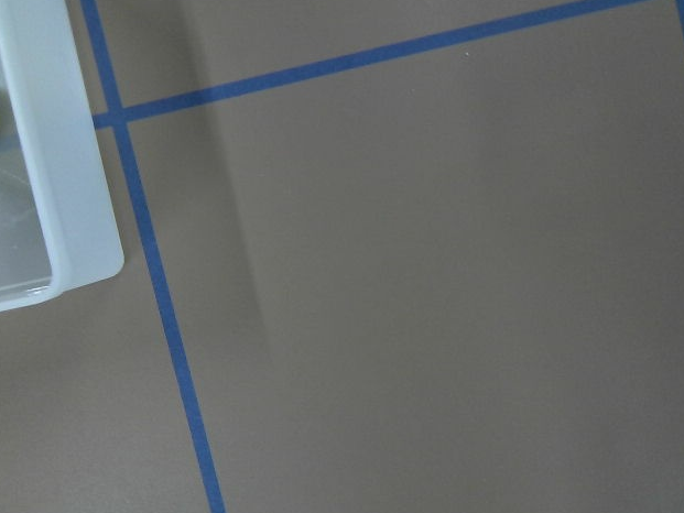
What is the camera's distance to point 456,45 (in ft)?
1.16

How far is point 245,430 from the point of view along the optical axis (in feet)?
1.17

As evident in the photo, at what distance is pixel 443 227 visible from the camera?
13.96 inches

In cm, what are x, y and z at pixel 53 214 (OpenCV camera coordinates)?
(-14.4, -2.1, 25.7)

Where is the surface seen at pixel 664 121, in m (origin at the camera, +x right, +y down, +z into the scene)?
(0.225, -0.094, 0.356)

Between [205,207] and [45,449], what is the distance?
0.20 metres

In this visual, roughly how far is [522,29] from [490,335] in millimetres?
213

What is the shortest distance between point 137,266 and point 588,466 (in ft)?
1.13

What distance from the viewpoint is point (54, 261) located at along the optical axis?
0.824 ft

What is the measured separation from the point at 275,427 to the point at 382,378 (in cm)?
8.2

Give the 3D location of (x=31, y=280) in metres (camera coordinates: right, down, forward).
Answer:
(-0.212, 0.016, 0.350)

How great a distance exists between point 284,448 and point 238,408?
0.139 ft

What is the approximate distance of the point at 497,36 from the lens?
352mm

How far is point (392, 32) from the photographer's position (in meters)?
0.35

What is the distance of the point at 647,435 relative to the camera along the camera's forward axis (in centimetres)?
35.9

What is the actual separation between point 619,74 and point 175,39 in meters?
0.31

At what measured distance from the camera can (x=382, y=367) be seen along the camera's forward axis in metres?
0.36

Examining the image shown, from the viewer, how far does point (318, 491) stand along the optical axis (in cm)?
35.6
